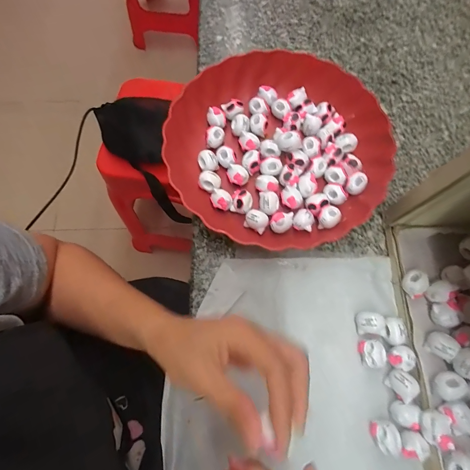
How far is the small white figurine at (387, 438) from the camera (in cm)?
25.5
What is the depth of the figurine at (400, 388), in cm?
26.5
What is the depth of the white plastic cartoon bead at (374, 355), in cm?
27.4
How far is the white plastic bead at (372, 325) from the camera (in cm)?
28.1
